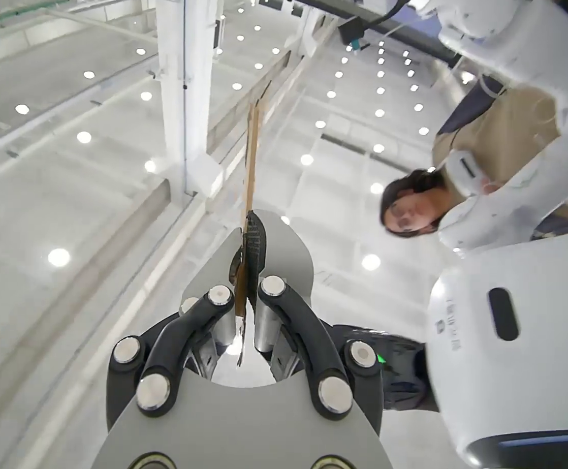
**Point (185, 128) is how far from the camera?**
It's about 4.48 m away.

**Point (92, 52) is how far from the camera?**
It's about 4.85 m away.

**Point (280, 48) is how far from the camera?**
It's about 6.57 m away.

